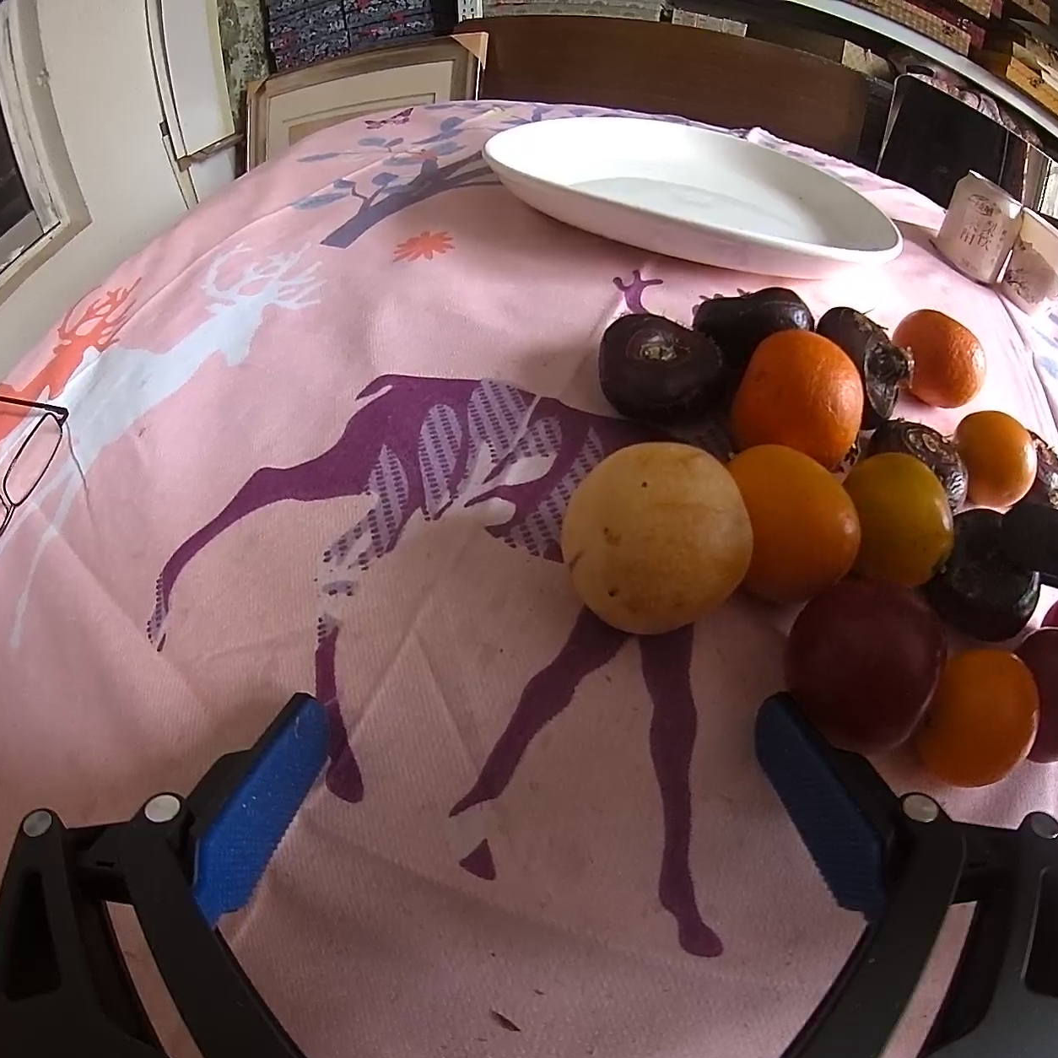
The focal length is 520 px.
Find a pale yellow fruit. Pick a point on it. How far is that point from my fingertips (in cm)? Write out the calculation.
Where the fingertips would meet: pixel (541, 690), depth ≈ 13.1 cm
Pale yellow fruit: pixel (658, 542), depth ≈ 9.8 cm
Ahead = object depth − fingertip depth = 9.8 − 13.1 = -3.3 cm
Right of the fingertips ≈ 2.2 cm
Down from the fingertips ≈ -3.7 cm
Total distance = √(ahead² + right² + down²) = √((-3.3)² + 2.2² + (-3.7)²) = 5.4 cm
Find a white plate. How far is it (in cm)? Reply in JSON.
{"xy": [686, 191], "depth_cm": 27.8}
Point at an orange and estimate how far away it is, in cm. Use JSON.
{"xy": [799, 397], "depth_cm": 12.1}
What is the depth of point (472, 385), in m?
0.170
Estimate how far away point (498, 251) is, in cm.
21.9
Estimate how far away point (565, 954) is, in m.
0.083
